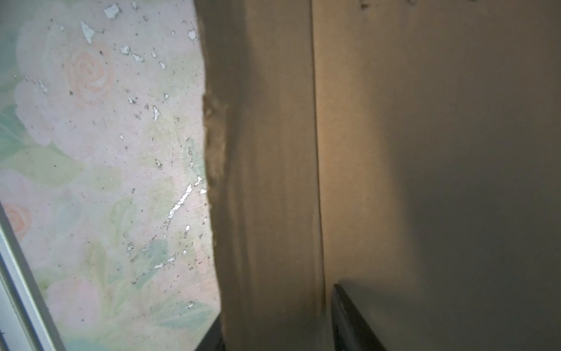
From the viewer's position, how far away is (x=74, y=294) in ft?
0.561

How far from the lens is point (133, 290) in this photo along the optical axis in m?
0.170

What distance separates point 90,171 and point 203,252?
11.1 cm

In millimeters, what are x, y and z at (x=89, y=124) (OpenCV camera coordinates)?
(-158, -44, 159)

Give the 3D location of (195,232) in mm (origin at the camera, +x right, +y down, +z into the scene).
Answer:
(-76, 39, 165)

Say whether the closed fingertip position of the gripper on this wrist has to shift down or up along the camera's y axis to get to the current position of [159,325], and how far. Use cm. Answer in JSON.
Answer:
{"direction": "down", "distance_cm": 6.6}

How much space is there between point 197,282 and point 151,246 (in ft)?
0.156

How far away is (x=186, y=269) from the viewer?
168 mm

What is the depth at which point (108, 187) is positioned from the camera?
16.3 centimetres

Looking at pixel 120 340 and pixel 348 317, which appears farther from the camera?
pixel 120 340

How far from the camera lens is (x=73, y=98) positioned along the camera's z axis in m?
0.158

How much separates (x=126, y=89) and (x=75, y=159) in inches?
2.71

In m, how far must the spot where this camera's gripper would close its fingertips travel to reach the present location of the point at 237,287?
0.027

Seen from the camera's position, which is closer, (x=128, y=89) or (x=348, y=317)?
(x=348, y=317)

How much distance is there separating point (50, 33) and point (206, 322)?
0.820 ft

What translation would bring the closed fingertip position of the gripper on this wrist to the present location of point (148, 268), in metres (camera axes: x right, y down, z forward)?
(-0.116, 0.017, 0.074)

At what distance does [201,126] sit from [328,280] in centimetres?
13.9

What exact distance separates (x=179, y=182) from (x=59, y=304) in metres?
0.148

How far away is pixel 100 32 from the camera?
15.4cm

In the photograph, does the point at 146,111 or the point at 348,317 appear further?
the point at 146,111

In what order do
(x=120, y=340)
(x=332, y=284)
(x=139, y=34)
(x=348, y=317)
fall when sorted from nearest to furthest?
(x=348, y=317), (x=332, y=284), (x=139, y=34), (x=120, y=340)

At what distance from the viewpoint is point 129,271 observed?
6.64 inches

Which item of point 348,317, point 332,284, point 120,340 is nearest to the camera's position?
point 348,317

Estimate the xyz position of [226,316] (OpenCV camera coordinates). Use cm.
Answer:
(-2.2, 4.6, 7.4)

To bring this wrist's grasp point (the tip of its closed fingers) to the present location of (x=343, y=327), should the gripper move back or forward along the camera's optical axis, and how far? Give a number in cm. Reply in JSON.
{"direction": "back", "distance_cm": 2.0}

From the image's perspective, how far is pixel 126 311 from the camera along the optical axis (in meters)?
0.172

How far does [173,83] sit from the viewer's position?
15.6 cm
